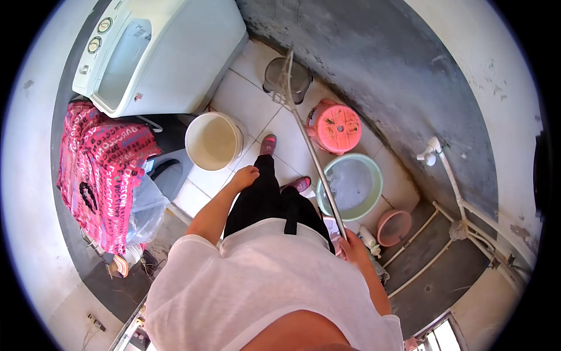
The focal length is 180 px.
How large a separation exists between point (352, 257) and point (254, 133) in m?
1.006

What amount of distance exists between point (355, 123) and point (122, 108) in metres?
1.094

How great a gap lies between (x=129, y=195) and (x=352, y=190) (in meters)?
1.349

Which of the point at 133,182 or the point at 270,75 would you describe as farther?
the point at 270,75

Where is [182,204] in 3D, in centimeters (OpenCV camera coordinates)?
(-76.1, 23.4, 134.1)

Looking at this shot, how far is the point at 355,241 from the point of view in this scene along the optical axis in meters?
0.454

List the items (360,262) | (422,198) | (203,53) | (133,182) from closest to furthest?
(360,262), (133,182), (203,53), (422,198)

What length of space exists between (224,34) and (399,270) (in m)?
1.941

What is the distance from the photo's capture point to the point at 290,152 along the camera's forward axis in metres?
1.218

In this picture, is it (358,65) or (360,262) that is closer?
(360,262)

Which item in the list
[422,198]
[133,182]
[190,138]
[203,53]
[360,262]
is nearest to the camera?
[360,262]

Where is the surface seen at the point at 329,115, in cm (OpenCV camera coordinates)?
(29.4, -32.4, 88.4)

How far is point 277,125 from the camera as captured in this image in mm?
1183

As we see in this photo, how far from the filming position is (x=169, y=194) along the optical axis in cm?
116.4

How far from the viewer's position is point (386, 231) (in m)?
1.295

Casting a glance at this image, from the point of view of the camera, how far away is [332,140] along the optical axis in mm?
930

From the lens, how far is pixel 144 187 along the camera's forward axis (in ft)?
2.136

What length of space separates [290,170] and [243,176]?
28.86 inches

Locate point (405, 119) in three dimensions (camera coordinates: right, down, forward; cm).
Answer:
(61.0, -26.3, 63.6)

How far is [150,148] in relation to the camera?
0.657 m

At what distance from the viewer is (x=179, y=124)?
4.525ft

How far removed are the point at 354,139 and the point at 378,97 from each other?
0.958ft

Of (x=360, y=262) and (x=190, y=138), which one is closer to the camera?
(x=360, y=262)
